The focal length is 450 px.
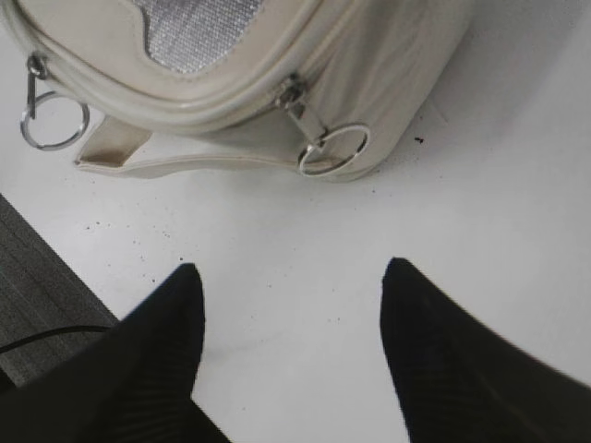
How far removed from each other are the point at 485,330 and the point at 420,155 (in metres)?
0.170

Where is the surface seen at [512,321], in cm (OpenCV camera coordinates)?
(10.2, 5.5, 21.7)

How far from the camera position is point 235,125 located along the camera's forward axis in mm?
157

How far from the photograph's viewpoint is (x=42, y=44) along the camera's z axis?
0.610ft

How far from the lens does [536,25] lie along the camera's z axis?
0.759 feet

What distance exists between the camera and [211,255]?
28.3cm

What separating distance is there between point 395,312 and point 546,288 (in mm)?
143

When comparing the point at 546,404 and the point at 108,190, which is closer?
the point at 546,404

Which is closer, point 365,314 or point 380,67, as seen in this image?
point 380,67

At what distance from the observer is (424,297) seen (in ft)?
0.315

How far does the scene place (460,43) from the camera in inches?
9.61

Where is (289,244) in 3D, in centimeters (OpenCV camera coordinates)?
(-0.5, 2.3, 26.4)

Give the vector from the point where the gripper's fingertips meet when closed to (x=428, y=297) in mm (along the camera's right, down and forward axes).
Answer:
(29, -6, -25)

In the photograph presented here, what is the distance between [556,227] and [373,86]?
0.111 meters

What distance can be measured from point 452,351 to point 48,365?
1.391 m

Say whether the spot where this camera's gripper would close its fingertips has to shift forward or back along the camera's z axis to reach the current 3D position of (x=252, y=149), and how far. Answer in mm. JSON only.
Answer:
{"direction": "forward", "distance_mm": 61}

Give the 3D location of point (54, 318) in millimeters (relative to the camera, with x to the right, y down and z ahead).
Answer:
(-664, 313, 1251)

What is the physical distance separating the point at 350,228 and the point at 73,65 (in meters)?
0.154

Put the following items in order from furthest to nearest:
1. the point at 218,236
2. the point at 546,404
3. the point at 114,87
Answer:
the point at 218,236 → the point at 114,87 → the point at 546,404

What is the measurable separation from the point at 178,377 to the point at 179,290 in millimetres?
19

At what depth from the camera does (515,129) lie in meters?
0.229

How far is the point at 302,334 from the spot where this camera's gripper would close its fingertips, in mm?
141

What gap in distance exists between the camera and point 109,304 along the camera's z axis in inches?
12.09

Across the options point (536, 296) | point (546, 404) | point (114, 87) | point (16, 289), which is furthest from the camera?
point (16, 289)

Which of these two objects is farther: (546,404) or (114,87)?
(114,87)

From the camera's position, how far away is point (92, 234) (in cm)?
32.2

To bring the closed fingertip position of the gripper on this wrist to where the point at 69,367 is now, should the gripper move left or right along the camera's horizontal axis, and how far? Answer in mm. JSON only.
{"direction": "left", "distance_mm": 36}
